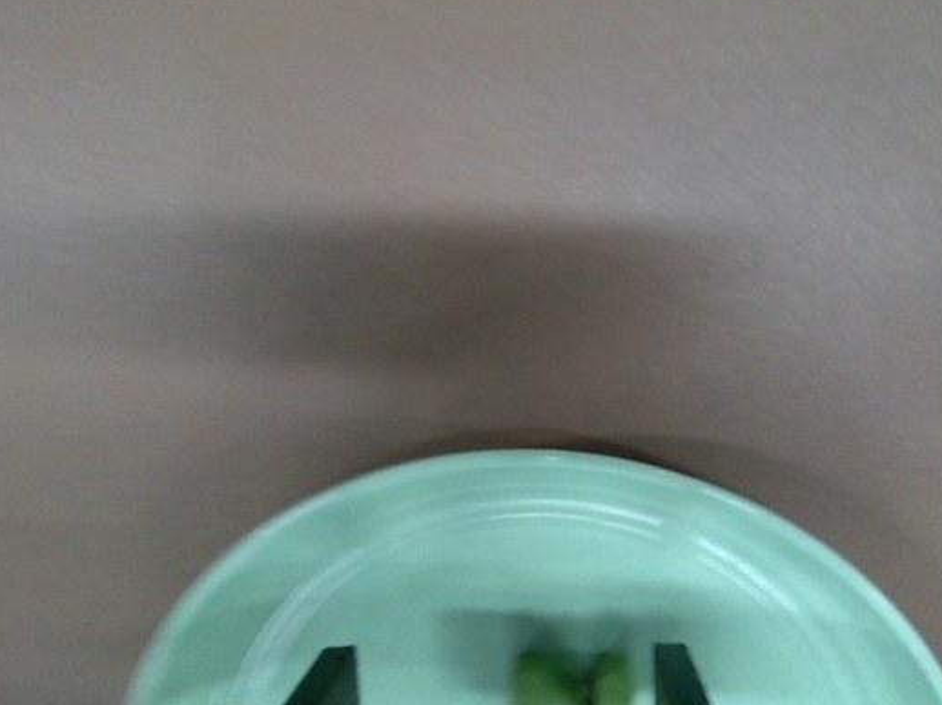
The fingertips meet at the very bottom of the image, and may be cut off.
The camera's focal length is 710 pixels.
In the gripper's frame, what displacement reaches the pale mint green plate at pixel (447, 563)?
left 1.4 centimetres / up 2.5 centimetres / forward 0.5 centimetres
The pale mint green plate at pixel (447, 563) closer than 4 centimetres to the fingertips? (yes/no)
yes
